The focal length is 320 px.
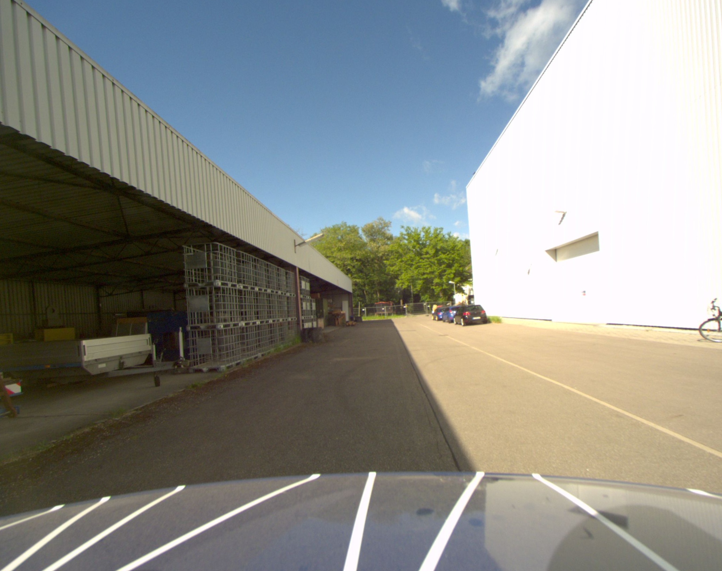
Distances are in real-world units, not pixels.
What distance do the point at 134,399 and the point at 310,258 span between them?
13.5 metres

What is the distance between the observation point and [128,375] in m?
7.39

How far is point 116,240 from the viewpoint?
13.6 meters

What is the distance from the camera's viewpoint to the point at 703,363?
6.52 metres

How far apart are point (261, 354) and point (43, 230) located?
27.8 feet

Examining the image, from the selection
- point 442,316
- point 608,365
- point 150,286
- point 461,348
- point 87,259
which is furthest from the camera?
point 442,316

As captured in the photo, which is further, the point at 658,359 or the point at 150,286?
the point at 150,286

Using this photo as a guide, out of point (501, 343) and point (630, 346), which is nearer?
point (630, 346)

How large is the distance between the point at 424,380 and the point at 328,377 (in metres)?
2.44

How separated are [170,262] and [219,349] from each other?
11.5m

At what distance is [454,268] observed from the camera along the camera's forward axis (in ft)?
165

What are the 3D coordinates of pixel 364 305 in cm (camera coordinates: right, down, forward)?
(77, 348, 5364)

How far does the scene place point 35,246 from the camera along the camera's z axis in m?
12.7

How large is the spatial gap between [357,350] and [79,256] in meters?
13.2

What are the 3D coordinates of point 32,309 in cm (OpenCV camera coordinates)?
(-1732, 135, 1760)

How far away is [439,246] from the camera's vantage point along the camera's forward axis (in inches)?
2009

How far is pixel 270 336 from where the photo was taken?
13244mm

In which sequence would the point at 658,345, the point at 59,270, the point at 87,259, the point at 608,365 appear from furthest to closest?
the point at 59,270, the point at 87,259, the point at 658,345, the point at 608,365

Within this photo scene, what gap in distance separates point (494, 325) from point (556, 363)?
520 inches

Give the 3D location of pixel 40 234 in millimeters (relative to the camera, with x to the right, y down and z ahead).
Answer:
(-11154, -1715, 11862)

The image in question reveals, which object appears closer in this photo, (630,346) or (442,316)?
(630,346)

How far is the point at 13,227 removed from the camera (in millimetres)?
10940

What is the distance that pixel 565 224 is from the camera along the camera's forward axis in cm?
1704
